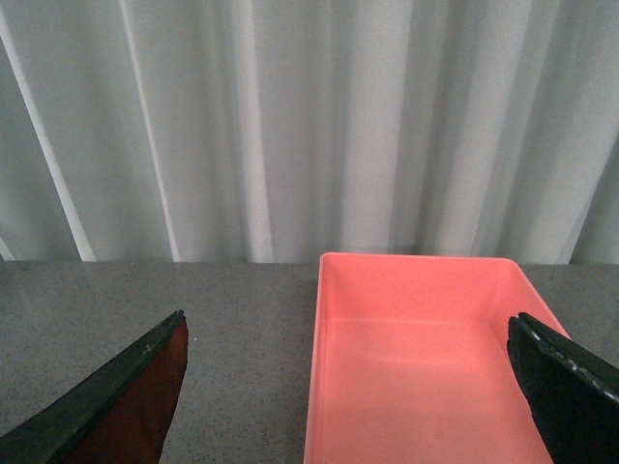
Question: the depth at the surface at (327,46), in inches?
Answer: 21 inches

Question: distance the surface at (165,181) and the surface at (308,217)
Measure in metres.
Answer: 0.23 metres

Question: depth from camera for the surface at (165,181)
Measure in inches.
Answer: 23 inches

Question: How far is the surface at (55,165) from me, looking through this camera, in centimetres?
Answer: 58 centimetres

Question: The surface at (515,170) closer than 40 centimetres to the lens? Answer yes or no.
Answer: No

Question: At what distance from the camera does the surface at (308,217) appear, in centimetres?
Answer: 66 centimetres

